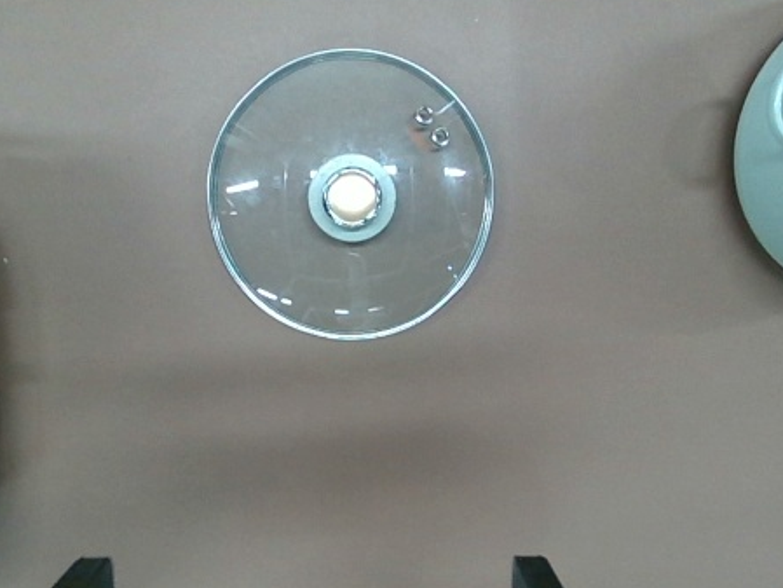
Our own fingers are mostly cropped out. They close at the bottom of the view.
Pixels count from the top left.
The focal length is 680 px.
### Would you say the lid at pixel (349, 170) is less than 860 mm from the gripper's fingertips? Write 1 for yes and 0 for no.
1

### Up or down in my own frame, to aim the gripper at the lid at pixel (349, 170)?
up

